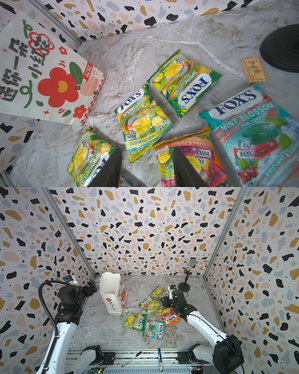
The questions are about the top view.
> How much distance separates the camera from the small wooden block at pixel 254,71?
About 9.1 in.
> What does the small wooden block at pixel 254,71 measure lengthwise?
About 2.3 in.
